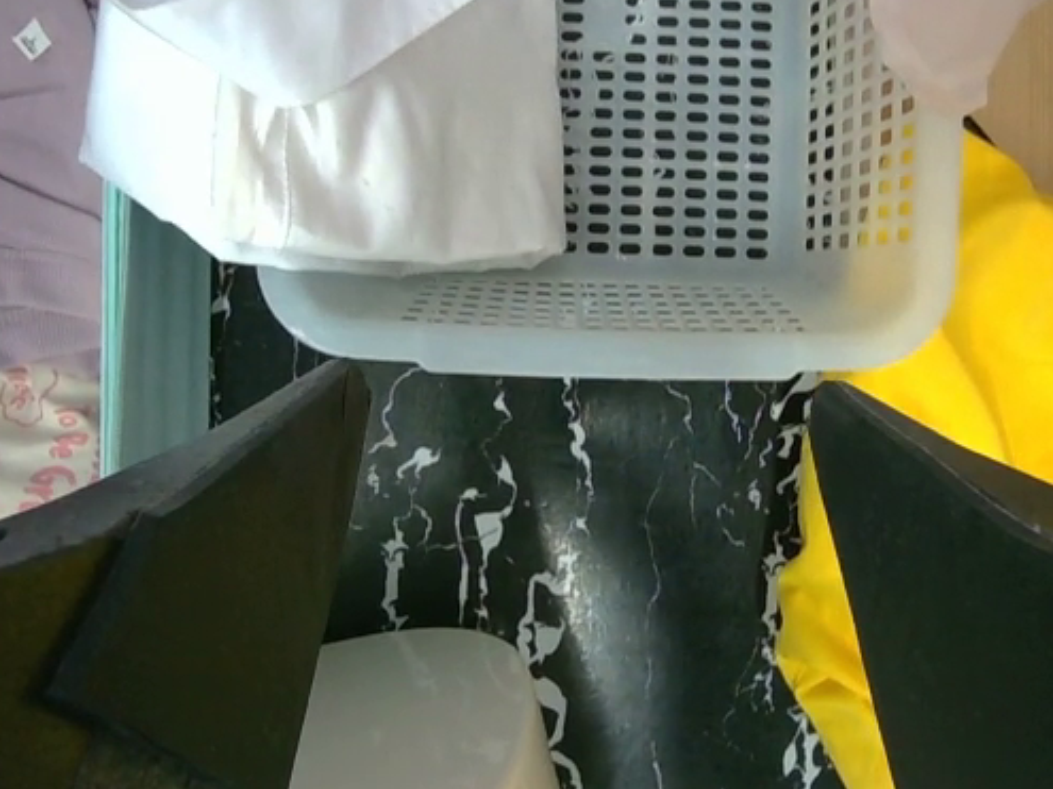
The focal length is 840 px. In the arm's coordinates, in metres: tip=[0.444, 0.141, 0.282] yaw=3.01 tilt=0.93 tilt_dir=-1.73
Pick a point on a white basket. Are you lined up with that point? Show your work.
White basket: at (762, 192)
Where the gripper would land, going straight down: (570, 372)
Offset right in the image: about 0.098 m
Offset up in the image: about 0.087 m
Image right, in the arm's axes = (cos(yaw), sin(yaw)) = (cos(3.01), sin(3.01)) = (-0.991, 0.131)
Image up, in the arm's axes = (-sin(yaw), cos(yaw)) = (-0.131, -0.991)
Move = offset right * image right + offset up * image up = 0.098 * (-0.991, 0.131) + 0.087 * (-0.131, -0.991) = (-0.109, -0.073) m
Goal = tip + move = (0.444, 0.141) + (-0.109, -0.073) = (0.335, 0.068) m
Distance to move = sqrt((-0.109)^2 + (-0.073)^2) = 0.131 m
Lined up (within 0.02 m)? 0.131 >= 0.02, so no
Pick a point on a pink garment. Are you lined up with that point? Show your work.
Pink garment: at (1, 273)
Where the gripper would land, going straight down: (570, 372)
Offset right in the image: about -0.235 m
Offset up in the image: about 0.040 m
Image right, in the arm's axes = (cos(yaw), sin(yaw)) = (cos(3.01), sin(3.01)) = (-0.991, 0.131)
Image up, in the arm's axes = (-sin(yaw), cos(yaw)) = (-0.131, -0.991)
Move = offset right * image right + offset up * image up = -0.235 * (-0.991, 0.131) + 0.040 * (-0.131, -0.991) = (0.228, -0.070) m
Goal = tip + move = (0.444, 0.141) + (0.228, -0.070) = (0.672, 0.071) m
Distance to move = sqrt(0.228^2 + (-0.070)^2) = 0.239 m
Lined up (within 0.02 m)? 0.239 >= 0.02, so no
